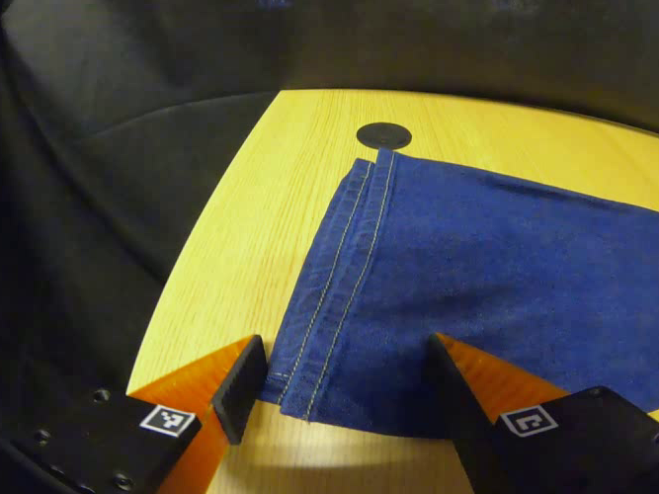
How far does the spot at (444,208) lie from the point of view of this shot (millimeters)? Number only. 211
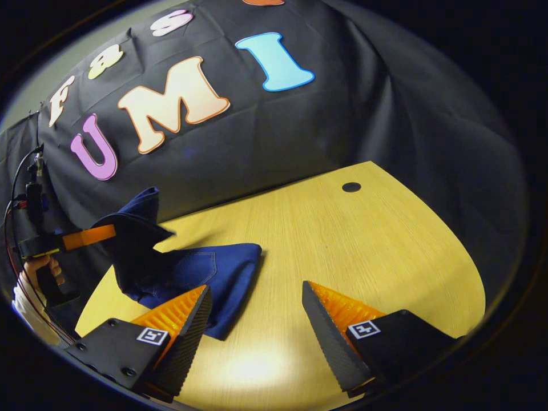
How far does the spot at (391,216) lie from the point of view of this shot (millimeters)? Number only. 366
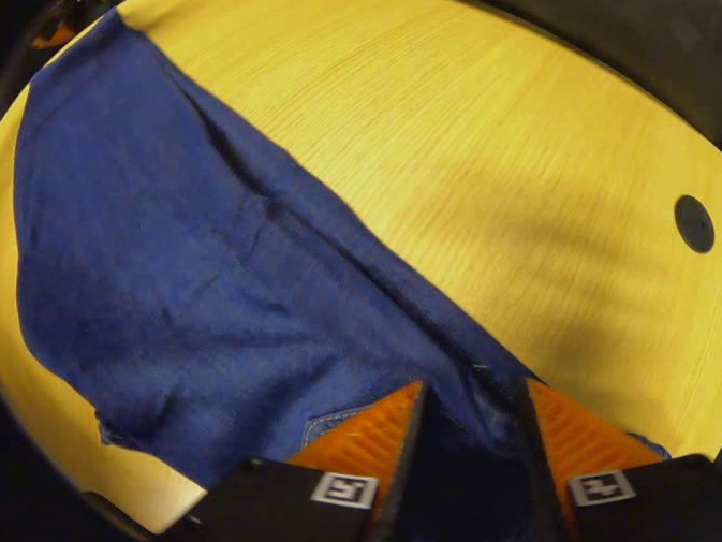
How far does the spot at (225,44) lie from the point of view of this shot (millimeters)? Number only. 226
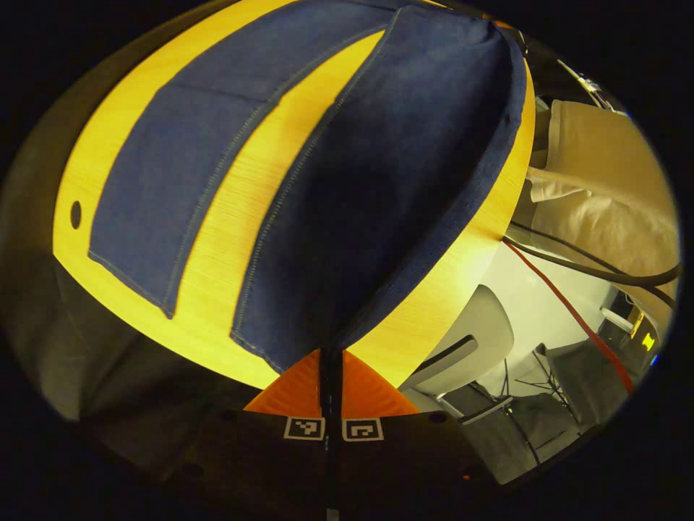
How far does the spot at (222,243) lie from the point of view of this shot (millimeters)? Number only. 227
